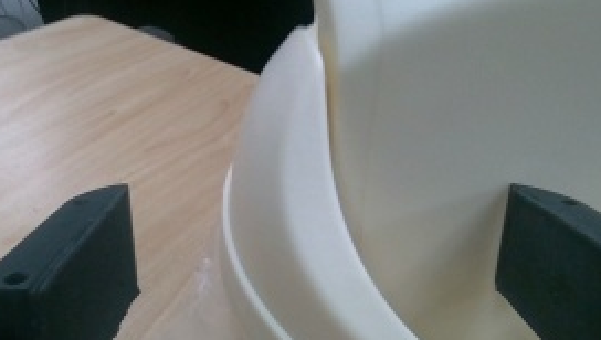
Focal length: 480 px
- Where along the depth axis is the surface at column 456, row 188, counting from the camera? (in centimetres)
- Roughly 11.8 cm
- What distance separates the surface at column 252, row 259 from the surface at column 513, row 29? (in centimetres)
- Roughly 7.5 cm
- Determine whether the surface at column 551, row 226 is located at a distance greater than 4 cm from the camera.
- Yep
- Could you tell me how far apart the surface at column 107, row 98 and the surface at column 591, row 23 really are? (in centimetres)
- Roughly 36.4 cm
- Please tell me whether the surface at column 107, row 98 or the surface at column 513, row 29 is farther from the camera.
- The surface at column 107, row 98
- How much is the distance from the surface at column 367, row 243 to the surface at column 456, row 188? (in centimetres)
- Roughly 2.5 cm
